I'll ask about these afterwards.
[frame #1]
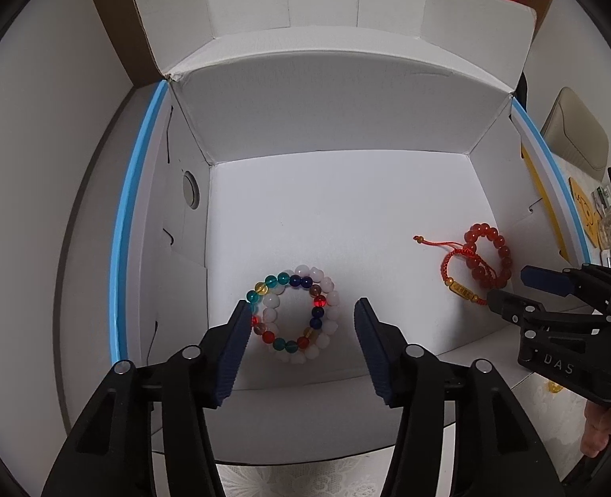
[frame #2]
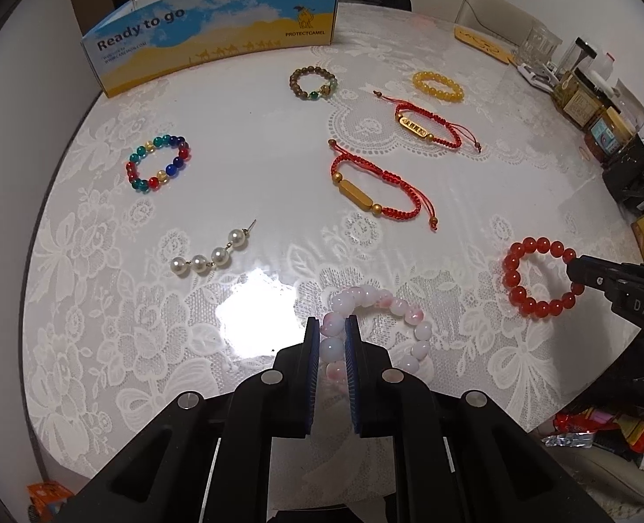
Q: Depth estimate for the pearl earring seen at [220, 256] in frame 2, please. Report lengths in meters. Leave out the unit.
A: 0.165
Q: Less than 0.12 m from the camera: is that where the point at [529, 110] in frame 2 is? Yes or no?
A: No
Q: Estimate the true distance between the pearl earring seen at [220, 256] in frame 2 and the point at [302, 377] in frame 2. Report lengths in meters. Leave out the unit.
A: 0.113
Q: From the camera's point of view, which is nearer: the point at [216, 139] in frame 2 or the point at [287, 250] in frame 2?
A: point at [287, 250] in frame 2
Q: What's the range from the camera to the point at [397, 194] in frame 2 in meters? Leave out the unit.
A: 0.199
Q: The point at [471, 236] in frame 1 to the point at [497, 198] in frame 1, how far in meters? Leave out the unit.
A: 0.073
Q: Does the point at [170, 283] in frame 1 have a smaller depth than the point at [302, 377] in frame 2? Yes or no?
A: No
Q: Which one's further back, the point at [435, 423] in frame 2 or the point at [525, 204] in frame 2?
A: point at [525, 204] in frame 2
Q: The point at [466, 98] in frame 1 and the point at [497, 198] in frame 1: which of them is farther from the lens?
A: point at [497, 198] in frame 1
